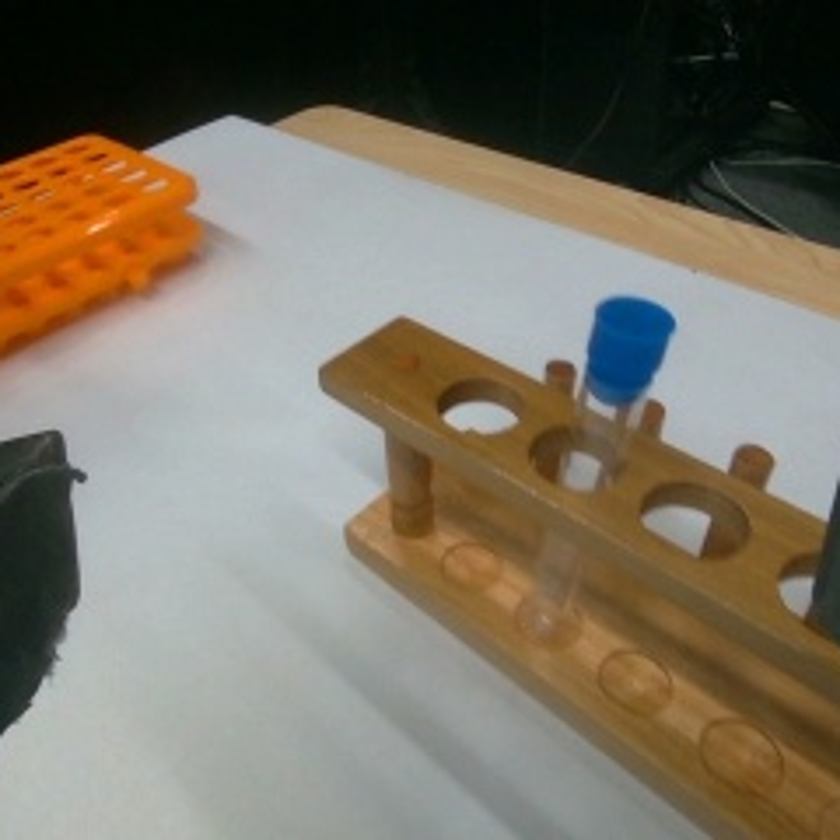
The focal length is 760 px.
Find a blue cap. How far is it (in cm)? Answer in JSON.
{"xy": [631, 323], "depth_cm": 15.3}
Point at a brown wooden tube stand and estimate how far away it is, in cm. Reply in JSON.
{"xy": [694, 677], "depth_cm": 21.1}
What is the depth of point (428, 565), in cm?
24.8
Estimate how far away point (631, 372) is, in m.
0.15
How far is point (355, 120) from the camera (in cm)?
63.9
